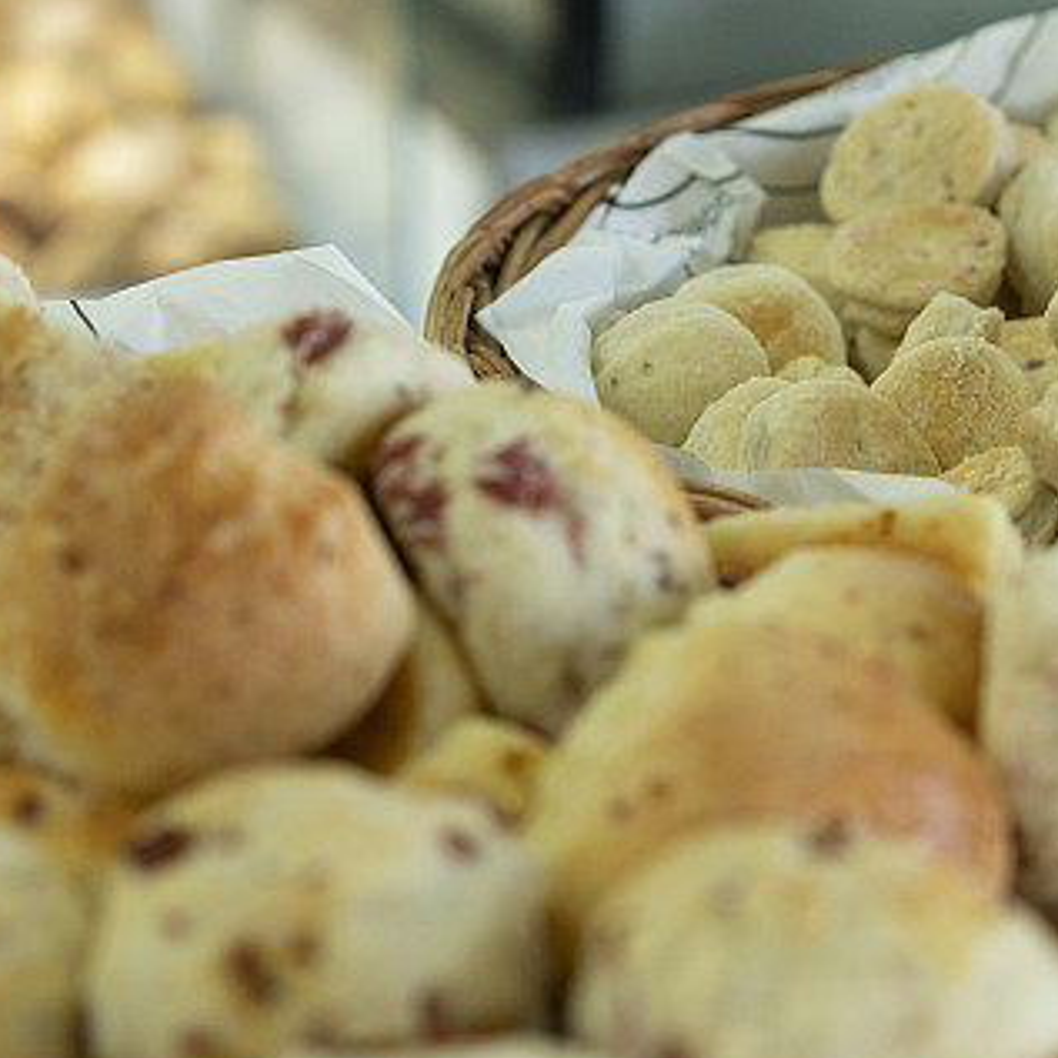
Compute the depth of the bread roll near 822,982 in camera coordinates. 57.4 cm
